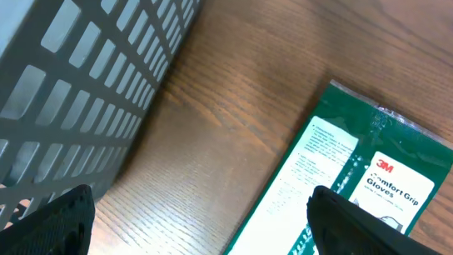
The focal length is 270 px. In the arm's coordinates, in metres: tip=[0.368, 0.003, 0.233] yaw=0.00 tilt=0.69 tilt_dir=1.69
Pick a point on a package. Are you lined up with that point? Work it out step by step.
Package: pixel (361, 152)
Spot straight below the gripper: (216, 178)
Offset right in the picture ≈ 0.152 m
Offset up in the picture ≈ 0.030 m
Picture right, in the arm's axes = (cos(yaw), sin(yaw)) = (cos(0.00), sin(0.00)) = (1.000, 0.000)
Picture up, in the arm's axes = (-sin(yaw), cos(yaw)) = (0.000, 1.000)
Move = offset right × picture right + offset up × picture up = 0.152 × (1.000, 0.000) + 0.030 × (0.000, 1.000) = (0.152, 0.030) m
Goal = tip + move = (0.368, 0.003) + (0.152, 0.030) = (0.520, 0.033) m
Length of the move = √(0.152² + 0.030²) = 0.155 m
Lined up (within 0.02 m)? 0.155 ≥ 0.02, so no
